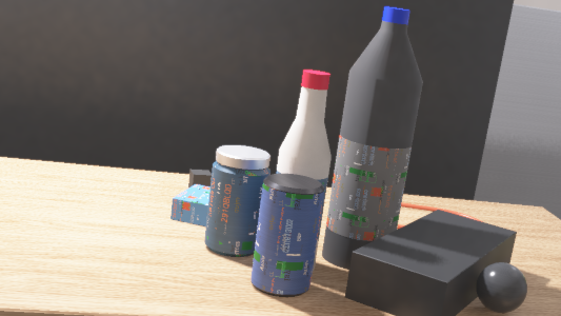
### From this vantage point, how far off is the box at (427,267)?
82.3cm

### Figure out the depth difference between the cube at (200,177) and the closer bottle at (374,141)
26.5cm

### Is the jar at (236,199) farther from the camera than pixel (413,206), or is it the other way around?
pixel (413,206)

### Pixel (413,269) and pixel (188,77): which is further from the camera?
pixel (188,77)

### Let me know the depth of pixel (378,152).
90.5cm

### From the camera's point of view, how much farther is pixel (404,211) than pixel (396,239)?
32.0cm

